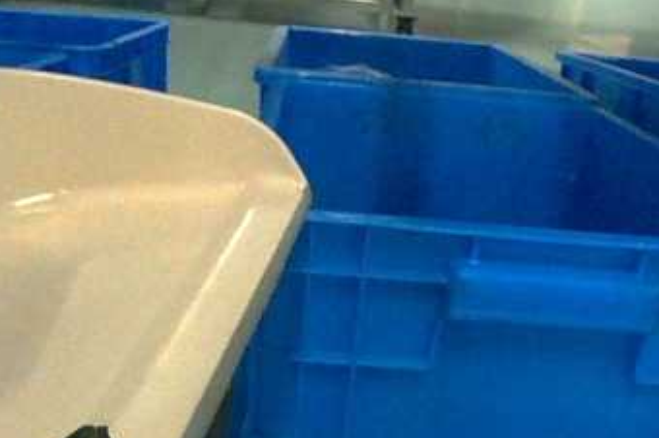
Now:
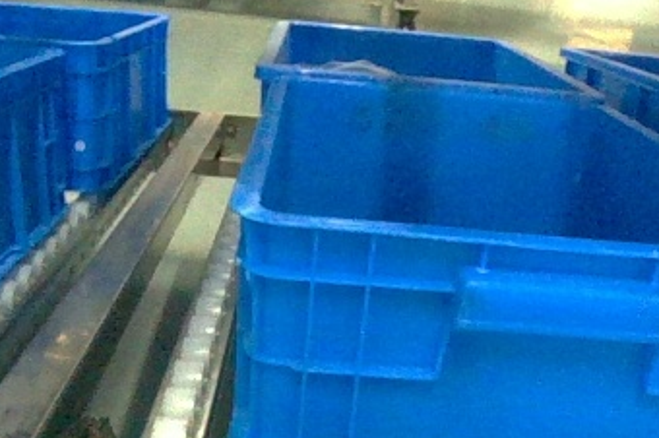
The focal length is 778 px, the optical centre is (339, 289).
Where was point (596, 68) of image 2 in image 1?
[591, 72]
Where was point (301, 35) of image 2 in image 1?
[299, 40]
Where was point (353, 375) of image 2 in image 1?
[349, 364]
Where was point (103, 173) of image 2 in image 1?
hidden
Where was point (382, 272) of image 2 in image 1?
[377, 263]
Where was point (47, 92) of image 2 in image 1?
hidden
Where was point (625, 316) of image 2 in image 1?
[613, 306]
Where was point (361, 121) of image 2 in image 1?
[358, 122]
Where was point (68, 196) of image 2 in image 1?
hidden
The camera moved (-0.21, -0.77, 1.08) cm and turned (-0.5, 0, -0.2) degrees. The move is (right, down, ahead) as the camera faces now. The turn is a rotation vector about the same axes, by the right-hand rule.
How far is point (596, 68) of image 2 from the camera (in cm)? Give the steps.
Same point in image 1: (591, 72)
Lens distortion: small
Corrected for the turn = (591, 72) rotated by (0.5, 0, 0.2) degrees = (592, 66)
Parallax in x = 592 - 596 = -4 px, too small to triangulate
Depth ≈ 100.5 cm
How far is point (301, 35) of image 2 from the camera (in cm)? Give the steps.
Same point in image 1: (299, 40)
Lens distortion: small
Corrected for the turn = (299, 40) rotated by (0.5, 0, 0.2) degrees = (300, 32)
Parallax in y = 32 - 35 = -3 px, too small to triangulate
Depth ≈ 102.3 cm
